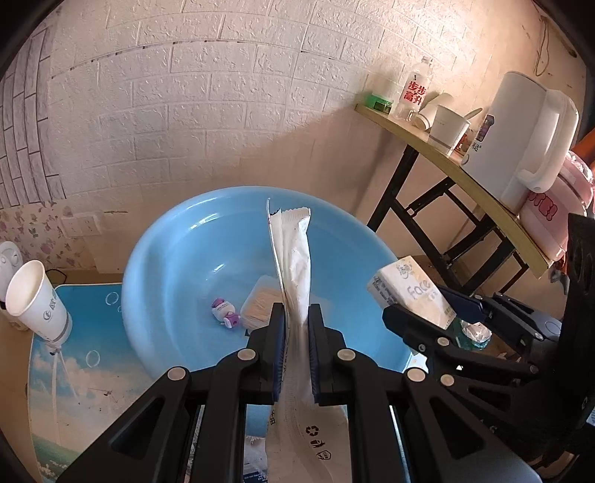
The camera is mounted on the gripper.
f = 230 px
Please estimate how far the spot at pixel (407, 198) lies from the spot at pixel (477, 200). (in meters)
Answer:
0.589 meters
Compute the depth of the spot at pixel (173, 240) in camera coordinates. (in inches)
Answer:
7.9 inches
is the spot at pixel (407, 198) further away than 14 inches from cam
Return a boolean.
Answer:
true
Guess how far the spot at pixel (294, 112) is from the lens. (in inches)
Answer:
20.2 inches
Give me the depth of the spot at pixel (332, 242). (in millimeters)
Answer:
273 millimeters
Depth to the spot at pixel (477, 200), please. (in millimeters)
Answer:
261 millimeters
